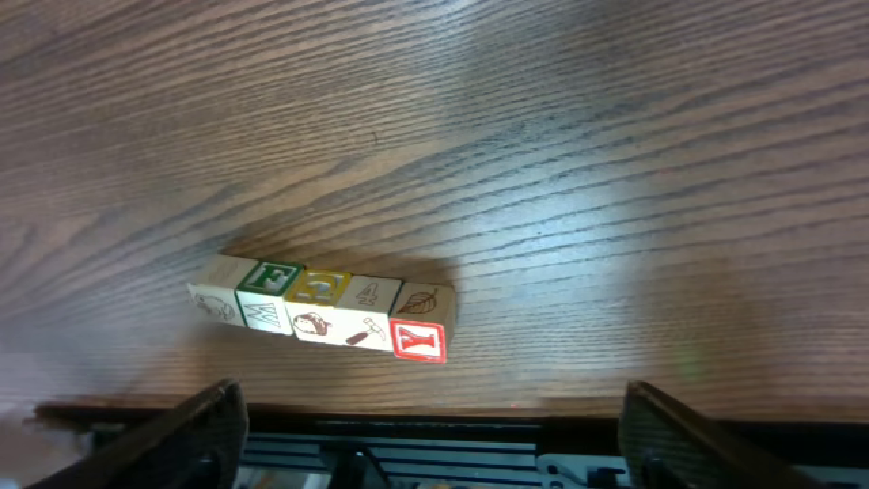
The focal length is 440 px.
Moving straight along its axis, the tool tip reaches the level of the leaf-marked block at (x=424, y=310) after 12.5cm.
The lateral shift required before the jaws line up with the leaf-marked block at (x=424, y=310) is 0.4cm left.
